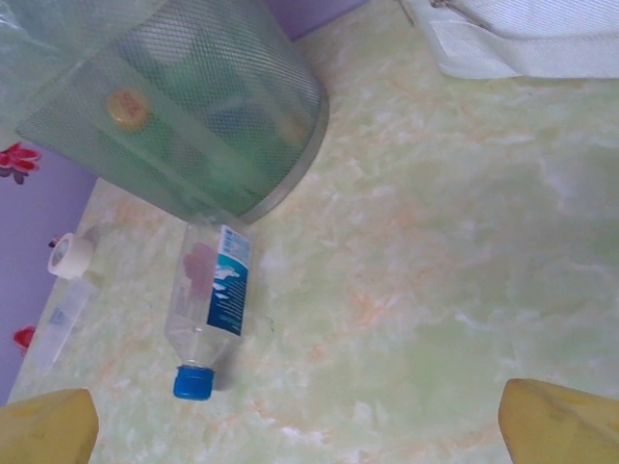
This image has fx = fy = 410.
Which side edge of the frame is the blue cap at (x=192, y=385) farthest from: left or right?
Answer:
Right.
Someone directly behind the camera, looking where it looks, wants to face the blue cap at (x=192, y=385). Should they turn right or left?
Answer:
Left.
